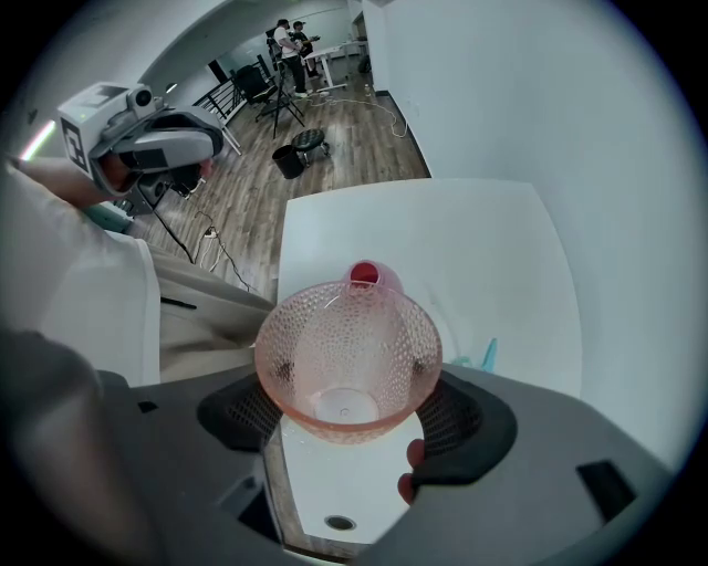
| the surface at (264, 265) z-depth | 49.4 in |
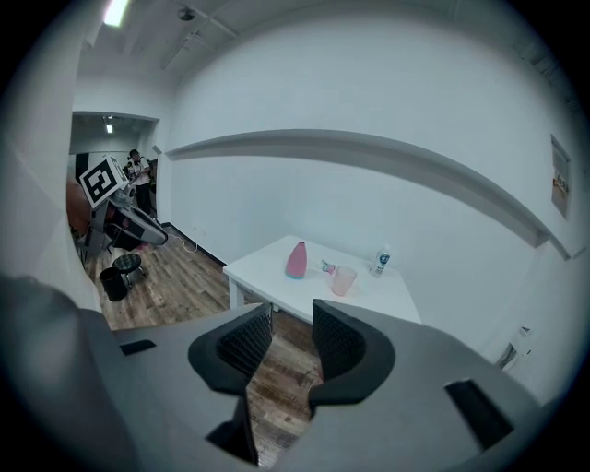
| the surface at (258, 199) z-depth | 47.3 in |
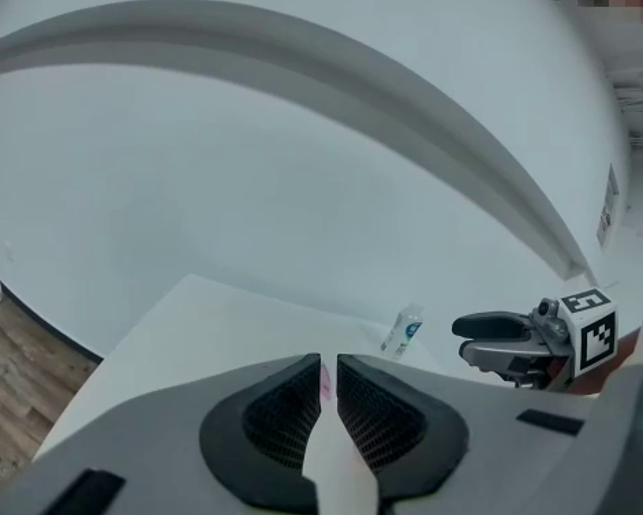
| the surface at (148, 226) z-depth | 21.8 in |
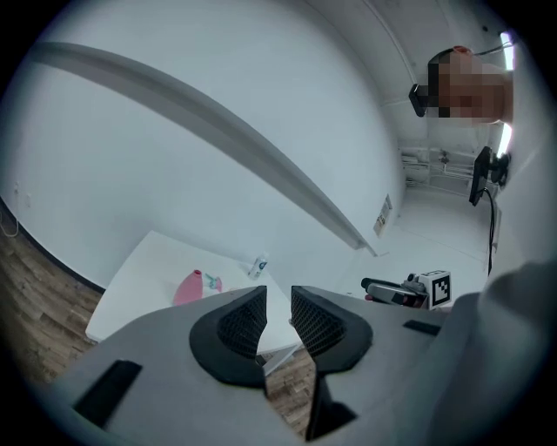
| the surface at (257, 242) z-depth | 37.0 in |
